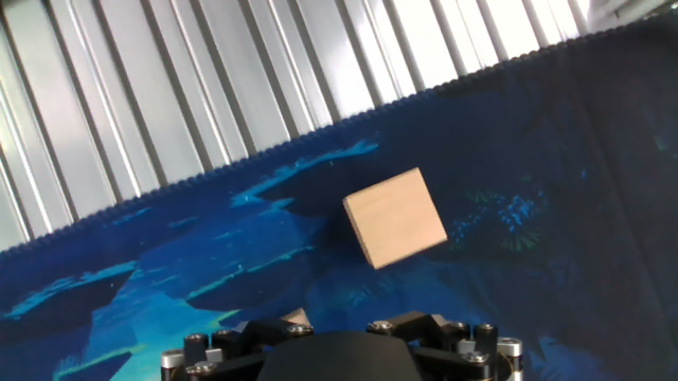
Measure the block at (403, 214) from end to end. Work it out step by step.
Physical size ≈ 6.3 cm
Opposite edges: (357, 234), (432, 203)
Size in pixels = √((432 − 357)² + (234 − 203)²) = 81 px
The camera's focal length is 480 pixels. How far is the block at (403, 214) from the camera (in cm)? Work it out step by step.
Distance = focal length × physical size / size in pixels = 480 × 6.3 / 81 = 37.3 cm
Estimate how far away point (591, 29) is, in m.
0.44
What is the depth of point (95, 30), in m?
0.42
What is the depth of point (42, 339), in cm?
40.4
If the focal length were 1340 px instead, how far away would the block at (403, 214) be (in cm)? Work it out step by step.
Distance = focal length × physical size / size in pixels = 1340 × 6.3 / 81 = 104.2 cm
